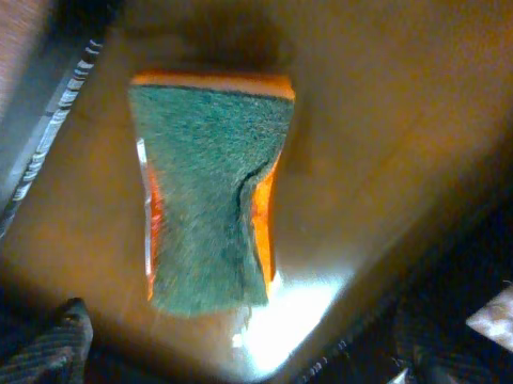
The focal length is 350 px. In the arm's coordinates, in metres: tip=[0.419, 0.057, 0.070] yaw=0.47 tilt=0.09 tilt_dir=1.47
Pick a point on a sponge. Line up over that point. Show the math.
Sponge: pixel (212, 203)
Going straight down, the gripper lands at: (236, 230)
Error right in the picture ~ -0.009 m
Error up in the picture ~ 0.013 m
Picture right, in the arm's axes = (cos(yaw), sin(yaw)) = (cos(0.47), sin(0.47)) = (0.892, 0.453)
Picture up, in the arm's axes = (-sin(yaw), cos(yaw)) = (-0.453, 0.892)
Move = error right * picture right + error up * picture up = -0.009 * (0.892, 0.453) + 0.013 * (-0.453, 0.892) = (-0.014, 0.008) m
Goal = tip + move = (0.419, 0.057) + (-0.014, 0.008) = (0.405, 0.065) m
Distance to move = sqrt((-0.014)**2 + 0.008**2) = 0.016 m
Lined up before moving (within 0.02 m)? 0.016 < 0.02, so yes
